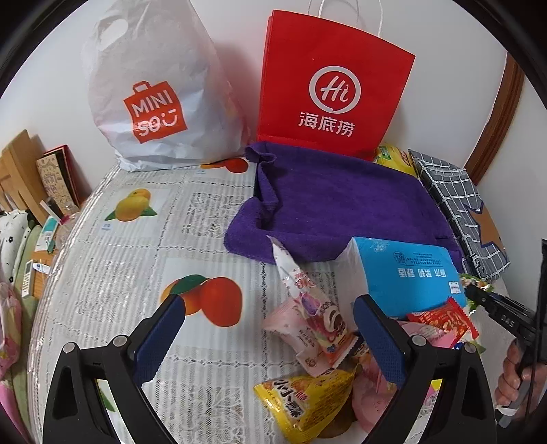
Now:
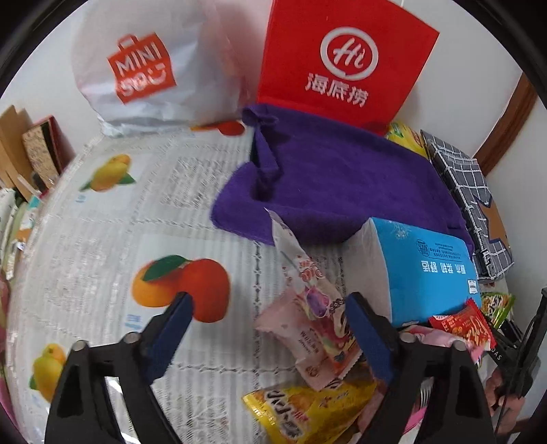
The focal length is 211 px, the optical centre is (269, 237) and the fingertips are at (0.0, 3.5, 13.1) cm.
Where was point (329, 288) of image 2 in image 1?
[319, 294]
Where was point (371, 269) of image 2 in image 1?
[354, 279]
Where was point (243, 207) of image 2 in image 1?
[250, 235]
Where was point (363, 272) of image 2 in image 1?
[349, 282]
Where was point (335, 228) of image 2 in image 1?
[326, 248]
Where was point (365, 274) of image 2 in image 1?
[350, 283]
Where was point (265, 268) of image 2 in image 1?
[270, 283]
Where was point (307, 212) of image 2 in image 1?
[303, 236]
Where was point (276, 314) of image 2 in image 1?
[279, 317]
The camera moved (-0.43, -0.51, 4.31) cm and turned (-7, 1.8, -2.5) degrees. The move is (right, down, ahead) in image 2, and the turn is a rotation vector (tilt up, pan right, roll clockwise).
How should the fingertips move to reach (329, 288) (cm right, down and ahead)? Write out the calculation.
Same point in image 1: (319, 294)
Lens distortion: small
With the camera's turn undone = (319, 294) rotated by (7, -1.8, 2.5) degrees = (309, 269)
Parallax in x = 309 - 329 = -20 px
Pixels from centre = 309 - 269 = 40 px
Depth = (focal length * move right - pixels from centre * move ahead) / parallax = (211 * (-0.43) - 40 * 4.31) / (-20) = (-90.73 - 172.4) / (-20) = -263.13 / (-20) = 13.2 cm
Right of the camera ≈ 3.9 cm
Down from the camera ≈ 3.4 cm
From the fingertips = (right, down, depth) - fingertips = (3.9, 3.4, 13.2) - (0.0, 3.5, 13.1) = (3.9, -0.1, 0.1) cm
Between the fingers? maybe
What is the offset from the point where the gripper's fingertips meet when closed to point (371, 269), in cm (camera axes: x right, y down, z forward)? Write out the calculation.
Same point in image 1: (354, 279)
Lens distortion: too large to triangulate
Depth ≈ 14.3 cm
Right of the camera ≈ 7.6 cm
Down from the camera ≈ 2.4 cm
From the fingertips = (right, down, depth) - fingertips = (7.6, 2.4, 14.3) - (0.0, 3.5, 13.1) = (7.6, -1.1, 1.2) cm
Between the fingers? no
